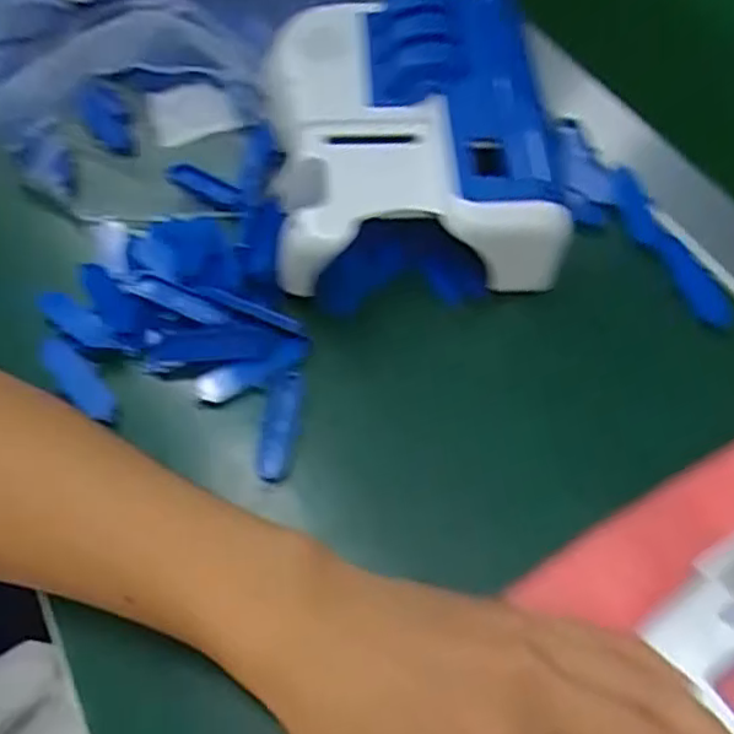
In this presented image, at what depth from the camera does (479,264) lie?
342mm

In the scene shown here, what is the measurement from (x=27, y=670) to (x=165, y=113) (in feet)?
1.162

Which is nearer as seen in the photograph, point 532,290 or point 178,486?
point 178,486

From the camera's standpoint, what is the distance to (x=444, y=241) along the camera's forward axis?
0.331 m

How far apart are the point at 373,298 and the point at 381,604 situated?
156 millimetres

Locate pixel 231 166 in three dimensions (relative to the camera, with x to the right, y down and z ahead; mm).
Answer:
(-77, -113, 406)

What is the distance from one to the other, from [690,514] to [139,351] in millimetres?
257

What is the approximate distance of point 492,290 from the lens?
0.349m

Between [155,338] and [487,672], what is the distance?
0.220 meters

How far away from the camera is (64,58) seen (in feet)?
1.395

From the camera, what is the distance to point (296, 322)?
338 millimetres

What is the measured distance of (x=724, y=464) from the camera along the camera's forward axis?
0.294 m

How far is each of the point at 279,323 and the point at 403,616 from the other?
0.514 feet

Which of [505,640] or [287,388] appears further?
[287,388]

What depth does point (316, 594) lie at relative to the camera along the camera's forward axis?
24.3 cm

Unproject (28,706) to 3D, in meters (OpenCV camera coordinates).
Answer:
(-0.198, 0.198, 0.412)

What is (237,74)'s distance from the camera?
41.6cm

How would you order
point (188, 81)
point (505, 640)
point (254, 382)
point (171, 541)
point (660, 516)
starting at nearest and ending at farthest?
point (505, 640) < point (171, 541) < point (660, 516) < point (254, 382) < point (188, 81)

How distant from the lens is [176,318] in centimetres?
34.1

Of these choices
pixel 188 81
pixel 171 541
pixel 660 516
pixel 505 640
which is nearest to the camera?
pixel 505 640

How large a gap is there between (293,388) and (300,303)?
41 millimetres

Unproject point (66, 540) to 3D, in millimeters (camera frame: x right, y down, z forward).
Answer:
(-110, 64, 261)

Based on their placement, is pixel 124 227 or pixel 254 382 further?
pixel 124 227
